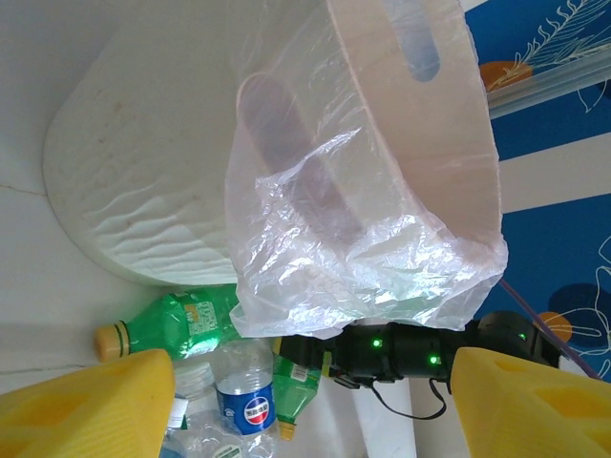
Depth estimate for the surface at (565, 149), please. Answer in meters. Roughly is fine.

That's 0.71 m.

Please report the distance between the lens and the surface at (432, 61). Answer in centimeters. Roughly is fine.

The surface at (432, 61) sits about 33 cm away.

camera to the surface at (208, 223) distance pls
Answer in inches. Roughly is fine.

I'd say 8 in.

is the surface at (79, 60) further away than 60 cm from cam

no

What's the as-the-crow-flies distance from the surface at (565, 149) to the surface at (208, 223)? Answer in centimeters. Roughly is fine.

My estimate is 76 cm.

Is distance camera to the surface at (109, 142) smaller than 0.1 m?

no

